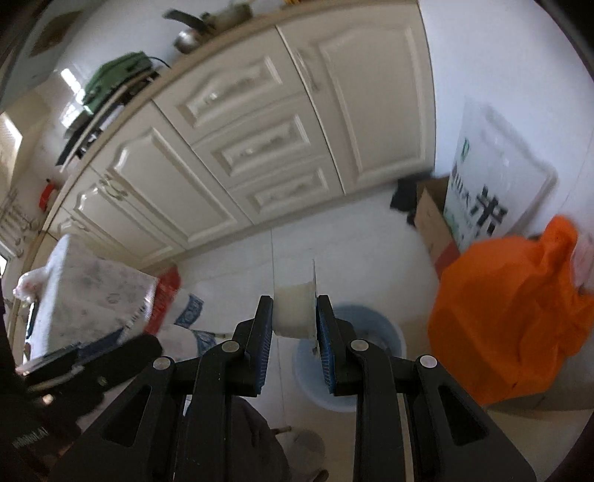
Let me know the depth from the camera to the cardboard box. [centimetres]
59.8
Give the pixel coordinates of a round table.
No round table in view
